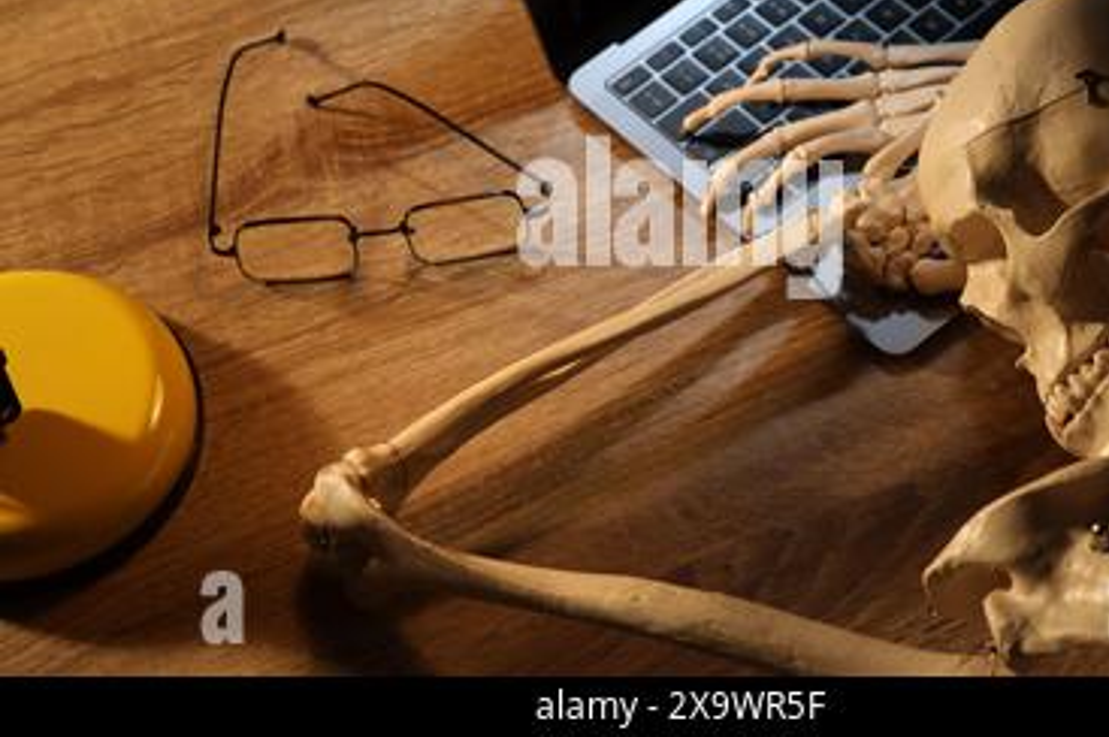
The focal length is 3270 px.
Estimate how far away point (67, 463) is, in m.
1.21
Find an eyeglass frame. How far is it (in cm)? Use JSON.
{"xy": [342, 218], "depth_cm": 131.3}
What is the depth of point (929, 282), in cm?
127.4
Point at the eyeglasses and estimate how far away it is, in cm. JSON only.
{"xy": [339, 234], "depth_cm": 131.6}
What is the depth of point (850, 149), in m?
1.29
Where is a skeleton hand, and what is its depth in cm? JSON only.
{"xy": [862, 134], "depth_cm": 129.2}
